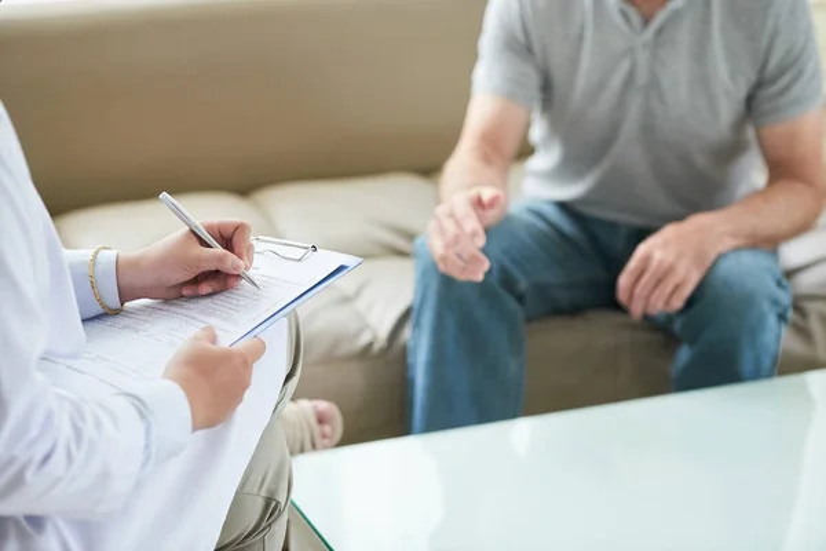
Grasp planning: width of the silver pen at pixel (197, 229)? -> Roughly 0.01 m.
Give me the longest visible dimension of the gold bracelet at pixel (95, 285). -> Roughly 0.06 m.
Before I go further, how long is the white paper form at pixel (179, 321)? -> Roughly 0.29 m.
